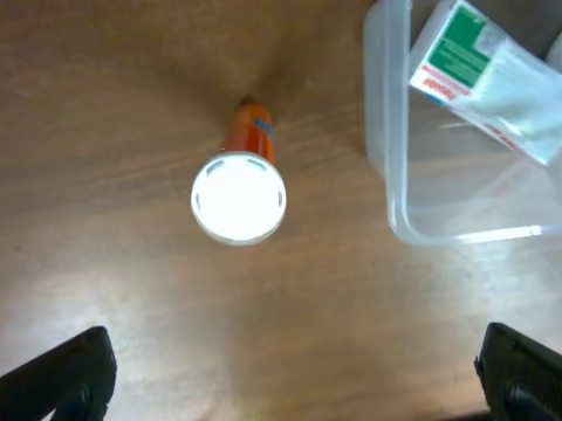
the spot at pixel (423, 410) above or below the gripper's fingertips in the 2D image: below
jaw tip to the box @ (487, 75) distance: 207 millimeters
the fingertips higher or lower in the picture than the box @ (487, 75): lower
